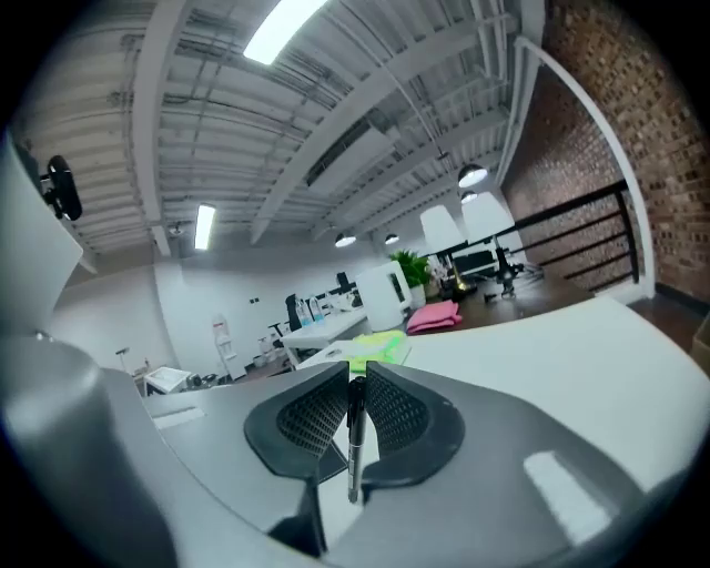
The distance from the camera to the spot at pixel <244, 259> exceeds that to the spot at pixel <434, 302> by 286.5 cm.
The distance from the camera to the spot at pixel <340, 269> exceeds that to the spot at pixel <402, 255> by 459.8 cm.
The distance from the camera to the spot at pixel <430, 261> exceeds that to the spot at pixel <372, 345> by 45.3 cm.
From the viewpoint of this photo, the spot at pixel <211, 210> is 168.7 cm away.
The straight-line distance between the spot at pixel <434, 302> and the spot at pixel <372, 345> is 44.4 cm.
